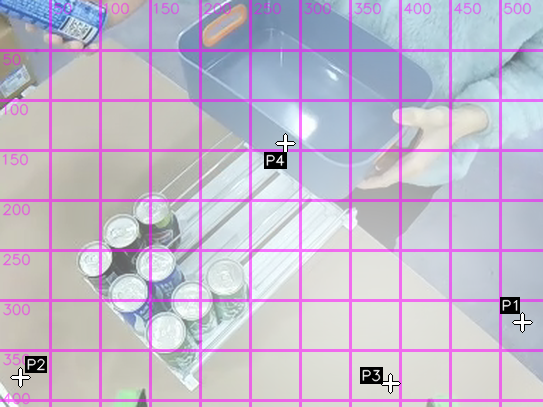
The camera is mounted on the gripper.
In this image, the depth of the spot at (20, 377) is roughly 28 inches.
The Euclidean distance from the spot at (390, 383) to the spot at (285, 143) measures 16 inches.
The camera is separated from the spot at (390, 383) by 28 inches.
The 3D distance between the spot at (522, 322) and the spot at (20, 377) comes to 65 inches.
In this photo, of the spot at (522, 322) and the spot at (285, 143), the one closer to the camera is the spot at (285, 143).
